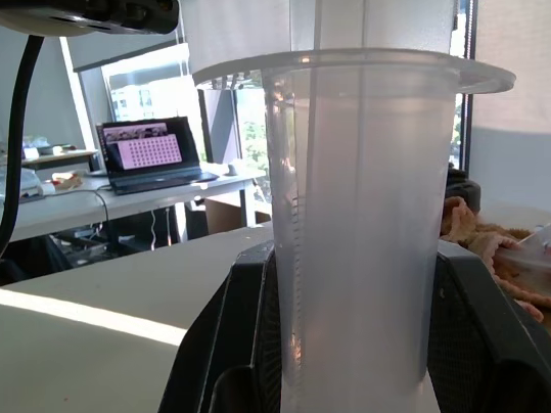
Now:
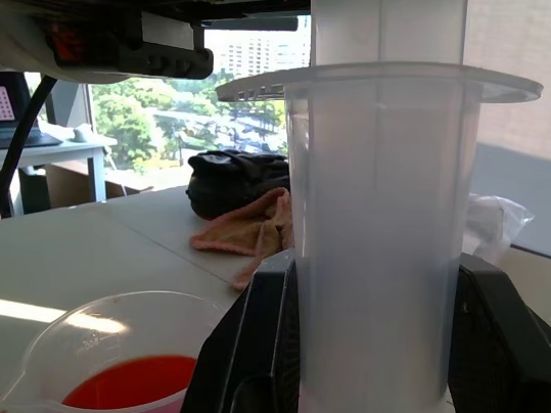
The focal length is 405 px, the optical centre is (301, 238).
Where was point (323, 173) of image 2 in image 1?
moved
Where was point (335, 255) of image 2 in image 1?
moved
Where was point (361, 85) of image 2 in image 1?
moved
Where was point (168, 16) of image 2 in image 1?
out of view
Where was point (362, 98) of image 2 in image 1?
moved
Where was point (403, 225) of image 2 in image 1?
moved
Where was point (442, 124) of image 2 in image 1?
moved
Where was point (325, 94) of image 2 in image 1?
moved
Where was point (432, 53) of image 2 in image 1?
moved
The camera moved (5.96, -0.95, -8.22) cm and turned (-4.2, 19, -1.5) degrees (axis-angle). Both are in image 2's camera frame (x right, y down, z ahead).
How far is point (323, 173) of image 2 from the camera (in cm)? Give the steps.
In image 1: it moved, so can't triangulate
Depth ≈ 7.5 cm
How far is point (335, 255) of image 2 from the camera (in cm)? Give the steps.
In image 1: it moved, so can't triangulate
Depth ≈ 7.8 cm
